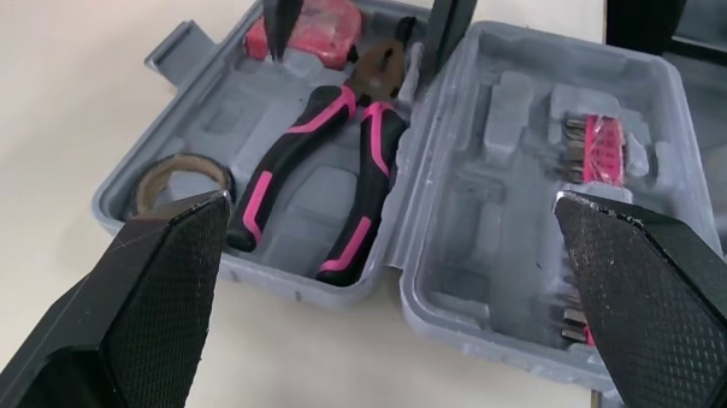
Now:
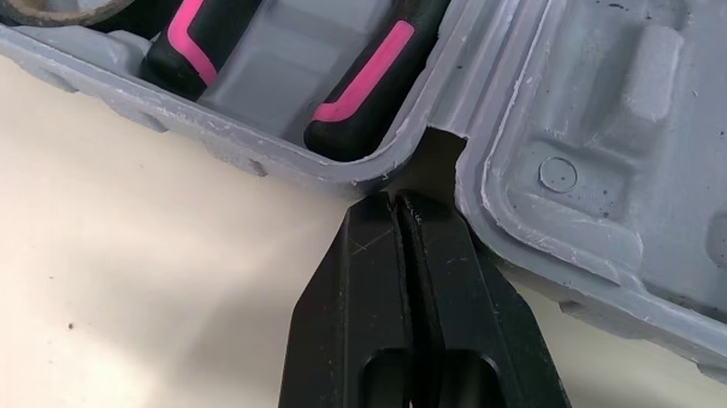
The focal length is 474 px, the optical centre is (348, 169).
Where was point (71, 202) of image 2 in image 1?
[8, 258]
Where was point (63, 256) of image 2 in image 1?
out of view
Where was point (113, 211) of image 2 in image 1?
[31, 261]
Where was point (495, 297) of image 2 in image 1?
on the gripper
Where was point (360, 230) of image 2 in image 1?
on the gripper
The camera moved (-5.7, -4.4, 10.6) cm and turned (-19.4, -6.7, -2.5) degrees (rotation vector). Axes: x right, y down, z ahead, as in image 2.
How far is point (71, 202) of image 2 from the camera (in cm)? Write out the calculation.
Same point in image 1: (8, 258)
Lens distortion: small
Corrected for the turn = (8, 258) rotated by (19.4, 6.7, 2.5) degrees = (86, 82)
Disparity in y = 82 - 202 = -120 px
Pixels from centre = 82 - 169 = -87 px
Depth = (focal length × move down - pixels from centre × move ahead) / disparity = (474 × (-4.4) - (-87) × 10.6) / (-120) = (-2085.6 - (-922.2)) / (-120) = -1163.4 / (-120) = 9.7 cm
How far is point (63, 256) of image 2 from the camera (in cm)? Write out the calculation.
Same point in image 1: out of view, so can't triangulate
Depth by eye ≈ 9.8 cm
